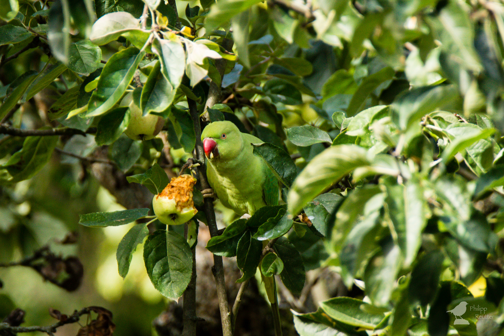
Distance of the sunlit leaf at (x=112, y=217) from the lens, in cm?
Answer:
53.6
Given the green apple at (x=175, y=201) and the spot at (x=461, y=45), return the one closer to the camera.
Answer:
spot at (x=461, y=45)
Which one is less deep in the scene, the spot at (x=168, y=58) or the spot at (x=166, y=201)?
Answer:
spot at (x=168, y=58)
Where along the depth axis is the spot at (x=241, y=177), counting from the camera, in cm?
Answer:
73.6
For the log: distance between the sunlit leaf at (x=112, y=217) and the green apple at (x=175, y=201), in cm?
Answer:
6.5
